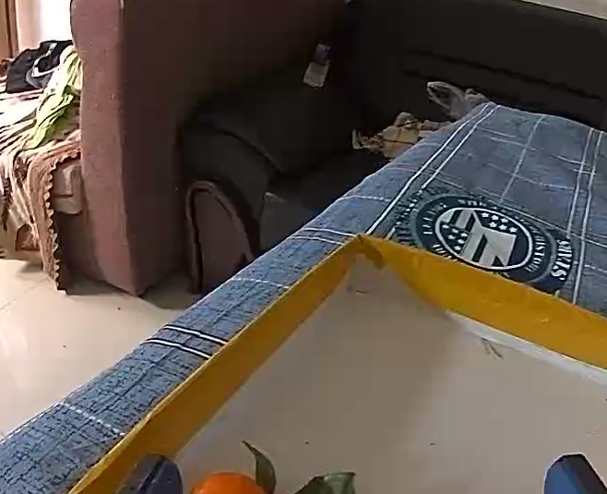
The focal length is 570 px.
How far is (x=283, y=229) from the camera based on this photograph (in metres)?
1.303

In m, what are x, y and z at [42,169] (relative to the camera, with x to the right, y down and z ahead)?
(-0.727, -0.228, 1.456)

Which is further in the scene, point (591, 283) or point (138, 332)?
point (138, 332)

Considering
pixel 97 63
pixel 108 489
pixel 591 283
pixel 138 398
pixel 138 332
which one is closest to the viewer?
pixel 108 489

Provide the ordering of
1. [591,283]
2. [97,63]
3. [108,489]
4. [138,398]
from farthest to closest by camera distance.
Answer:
[97,63]
[591,283]
[138,398]
[108,489]

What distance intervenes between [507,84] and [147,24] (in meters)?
0.959

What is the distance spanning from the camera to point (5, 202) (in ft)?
5.334

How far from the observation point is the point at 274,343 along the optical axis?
0.314 meters

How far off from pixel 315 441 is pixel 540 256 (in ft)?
0.856

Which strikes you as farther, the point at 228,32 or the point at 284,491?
the point at 228,32

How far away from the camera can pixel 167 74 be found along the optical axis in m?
1.289

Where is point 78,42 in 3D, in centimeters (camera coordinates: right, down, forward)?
(-53.7, -49.1, 121.2)

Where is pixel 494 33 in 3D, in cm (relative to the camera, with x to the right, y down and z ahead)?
(52.4, -61.7, 146.7)

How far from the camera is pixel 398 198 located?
488 mm

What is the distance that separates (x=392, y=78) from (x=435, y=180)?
1.158 metres

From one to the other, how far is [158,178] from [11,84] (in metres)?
1.241

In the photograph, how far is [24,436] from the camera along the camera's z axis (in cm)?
25.6

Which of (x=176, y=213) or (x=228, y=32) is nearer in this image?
(x=228, y=32)

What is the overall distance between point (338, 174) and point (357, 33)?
555 millimetres

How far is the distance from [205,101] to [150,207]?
0.999 feet

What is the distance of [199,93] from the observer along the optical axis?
1395 mm

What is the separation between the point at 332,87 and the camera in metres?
1.615

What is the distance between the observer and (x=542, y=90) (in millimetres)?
1425
